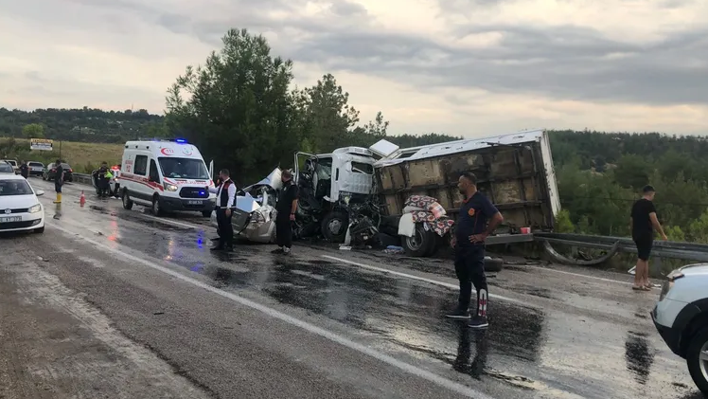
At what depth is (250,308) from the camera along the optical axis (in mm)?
7304

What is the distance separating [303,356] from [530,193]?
9244mm

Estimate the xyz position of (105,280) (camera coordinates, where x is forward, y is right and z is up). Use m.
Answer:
(8.87, -3.69, -1.20)

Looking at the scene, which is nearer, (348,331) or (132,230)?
(348,331)

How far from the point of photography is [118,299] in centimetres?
758

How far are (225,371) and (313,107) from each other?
40.7m

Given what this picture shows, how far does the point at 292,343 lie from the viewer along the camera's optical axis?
5840 millimetres

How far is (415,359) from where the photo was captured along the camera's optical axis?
5.42 m

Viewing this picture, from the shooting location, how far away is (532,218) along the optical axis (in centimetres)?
1356

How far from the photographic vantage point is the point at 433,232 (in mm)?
13091

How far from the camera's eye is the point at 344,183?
1539 cm

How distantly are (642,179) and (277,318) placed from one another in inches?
1752

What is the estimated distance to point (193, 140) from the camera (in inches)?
1400

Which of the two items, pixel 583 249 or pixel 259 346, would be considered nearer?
pixel 259 346

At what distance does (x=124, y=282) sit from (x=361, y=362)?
4808 mm

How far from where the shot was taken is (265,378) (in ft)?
15.9

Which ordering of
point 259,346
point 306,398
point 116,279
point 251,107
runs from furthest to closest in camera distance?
point 251,107
point 116,279
point 259,346
point 306,398

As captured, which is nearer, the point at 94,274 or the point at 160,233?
the point at 94,274

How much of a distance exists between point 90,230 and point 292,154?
2100 centimetres

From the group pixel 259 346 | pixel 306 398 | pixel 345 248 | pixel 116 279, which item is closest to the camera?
pixel 306 398

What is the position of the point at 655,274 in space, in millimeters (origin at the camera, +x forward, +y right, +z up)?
(11914, 6127, -1519)

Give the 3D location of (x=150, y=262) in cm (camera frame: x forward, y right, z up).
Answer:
(1050, -359, -112)

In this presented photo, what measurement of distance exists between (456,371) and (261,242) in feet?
31.1
